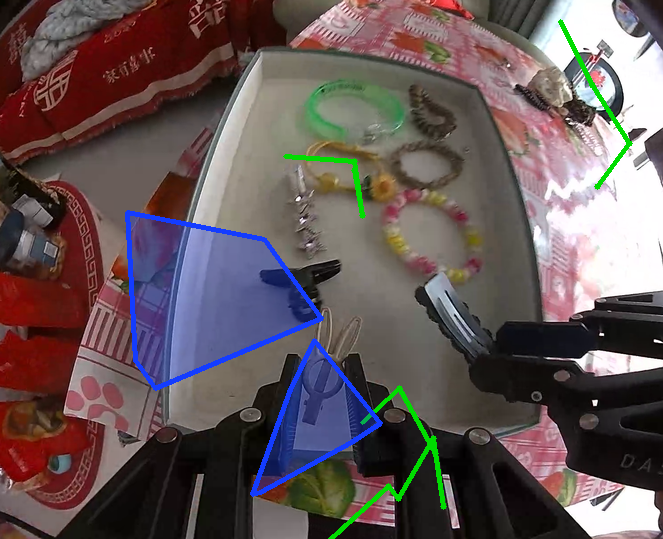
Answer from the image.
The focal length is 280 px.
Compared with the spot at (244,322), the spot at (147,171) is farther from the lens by 24.8 inches.
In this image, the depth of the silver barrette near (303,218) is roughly 6.3 inches.
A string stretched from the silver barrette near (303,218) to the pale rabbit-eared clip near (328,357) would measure 3.2 inches.
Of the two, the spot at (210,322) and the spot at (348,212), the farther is the spot at (348,212).
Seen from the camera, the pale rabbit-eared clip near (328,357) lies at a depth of 5.1 inches.
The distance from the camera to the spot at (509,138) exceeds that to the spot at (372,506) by 4.3 inches.
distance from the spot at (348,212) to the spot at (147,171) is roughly 37.3 inches
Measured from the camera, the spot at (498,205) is 7.3 inches away.
